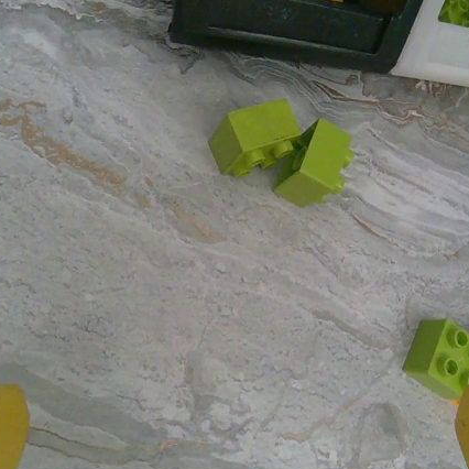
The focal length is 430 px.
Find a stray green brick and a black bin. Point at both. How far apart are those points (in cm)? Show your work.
Stray green brick: pixel (446, 359), depth ≈ 21.3 cm
Black bin: pixel (236, 15), depth ≈ 19.7 cm
Offset in the image plane ≈ 19.3 cm
Depth offset = 21.3 - 19.7 = 1.6 cm
Total distance = √(offset in the image plane² + depth offset²) = √(19.3² + 1.6²) = 19.4 cm
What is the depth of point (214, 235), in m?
0.210
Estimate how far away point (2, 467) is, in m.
0.085
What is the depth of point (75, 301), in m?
0.184
